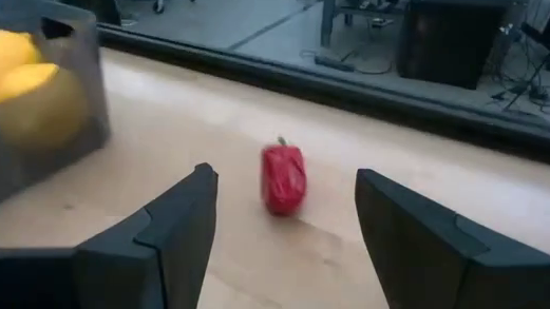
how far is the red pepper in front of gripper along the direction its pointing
0.062m
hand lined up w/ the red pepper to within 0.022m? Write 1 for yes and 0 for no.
0
